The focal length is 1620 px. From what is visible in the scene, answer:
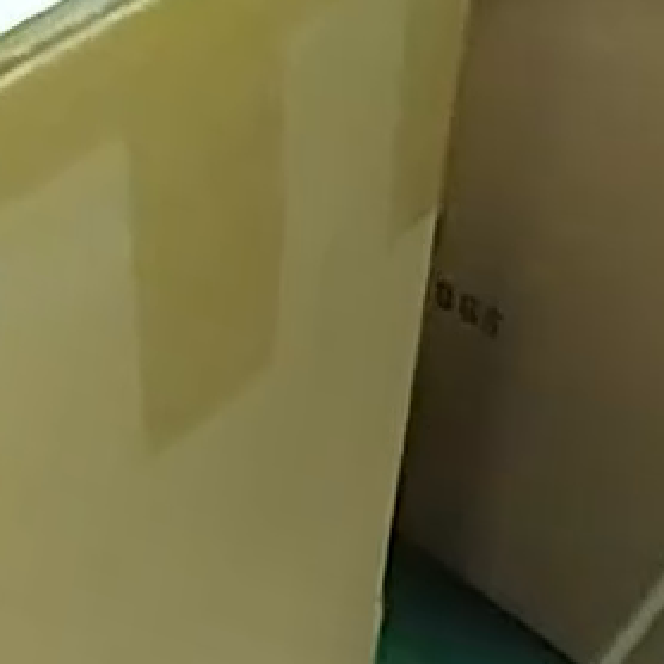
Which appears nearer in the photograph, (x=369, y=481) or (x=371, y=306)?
(x=371, y=306)

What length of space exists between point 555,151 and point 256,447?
0.737 ft

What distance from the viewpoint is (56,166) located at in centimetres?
36.3

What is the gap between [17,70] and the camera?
340mm

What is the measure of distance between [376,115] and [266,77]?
58mm

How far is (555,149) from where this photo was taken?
0.69m

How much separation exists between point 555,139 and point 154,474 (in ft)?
0.91

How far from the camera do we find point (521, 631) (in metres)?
0.94

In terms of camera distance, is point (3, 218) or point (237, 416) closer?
point (3, 218)

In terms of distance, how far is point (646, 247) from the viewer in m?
0.70

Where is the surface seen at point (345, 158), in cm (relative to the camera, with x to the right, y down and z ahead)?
(0.4, -5.0, 47.0)

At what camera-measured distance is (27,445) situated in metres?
0.42

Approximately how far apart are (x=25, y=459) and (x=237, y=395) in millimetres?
95

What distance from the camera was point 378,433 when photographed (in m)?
0.59

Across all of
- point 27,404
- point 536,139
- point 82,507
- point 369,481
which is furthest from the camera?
point 536,139

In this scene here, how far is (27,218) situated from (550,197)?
38.5 centimetres

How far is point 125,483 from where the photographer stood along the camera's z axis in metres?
0.47

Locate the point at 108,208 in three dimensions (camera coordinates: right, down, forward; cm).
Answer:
(-5.4, -2.9, 38.7)

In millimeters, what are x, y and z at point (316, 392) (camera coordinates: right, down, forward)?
(-5, 20, 546)

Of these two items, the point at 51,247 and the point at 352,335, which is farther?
the point at 352,335

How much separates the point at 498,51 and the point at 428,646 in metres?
0.39

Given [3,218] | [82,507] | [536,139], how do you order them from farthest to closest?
[536,139] → [82,507] → [3,218]

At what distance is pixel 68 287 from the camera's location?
39.2 cm
